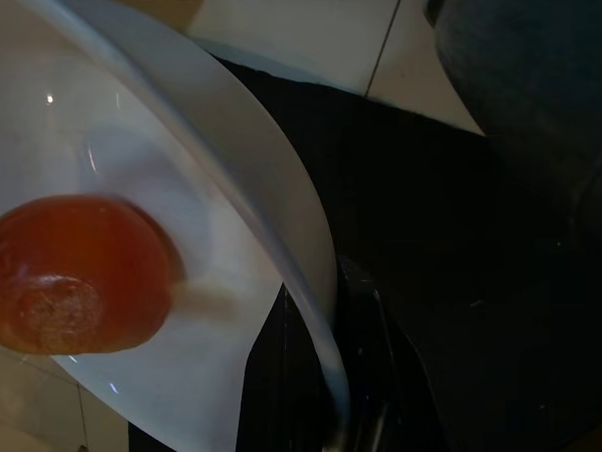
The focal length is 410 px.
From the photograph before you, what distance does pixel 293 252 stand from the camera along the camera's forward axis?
6.2cm

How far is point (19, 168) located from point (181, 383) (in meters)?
0.094

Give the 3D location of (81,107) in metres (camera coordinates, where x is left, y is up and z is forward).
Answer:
(0.064, 0.034, 0.117)

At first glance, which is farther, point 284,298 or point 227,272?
point 227,272

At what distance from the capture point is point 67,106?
11.8 centimetres

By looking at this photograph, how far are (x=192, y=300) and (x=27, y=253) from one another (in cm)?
5.6

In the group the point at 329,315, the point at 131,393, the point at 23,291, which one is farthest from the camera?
the point at 131,393

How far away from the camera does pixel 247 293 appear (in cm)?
13.3

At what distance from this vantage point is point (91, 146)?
125mm

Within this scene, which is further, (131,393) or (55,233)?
(131,393)

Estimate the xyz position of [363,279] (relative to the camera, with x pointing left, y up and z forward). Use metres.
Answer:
(-0.012, -0.010, 0.080)

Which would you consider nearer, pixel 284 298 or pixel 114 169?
pixel 284 298

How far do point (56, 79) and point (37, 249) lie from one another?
4.7cm

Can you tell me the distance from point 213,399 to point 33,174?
9.9cm

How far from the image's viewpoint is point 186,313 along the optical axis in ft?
0.490

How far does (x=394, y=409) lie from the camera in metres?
0.062

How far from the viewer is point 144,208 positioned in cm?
13.0

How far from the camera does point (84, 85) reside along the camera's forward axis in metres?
0.111

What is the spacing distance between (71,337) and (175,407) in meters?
0.061

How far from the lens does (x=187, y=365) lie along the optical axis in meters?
0.156

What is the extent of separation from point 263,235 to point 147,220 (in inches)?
3.36

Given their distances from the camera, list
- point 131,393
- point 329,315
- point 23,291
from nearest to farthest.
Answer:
1. point 329,315
2. point 23,291
3. point 131,393

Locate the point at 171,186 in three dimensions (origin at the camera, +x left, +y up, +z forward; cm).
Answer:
(3.9, 1.2, 12.2)
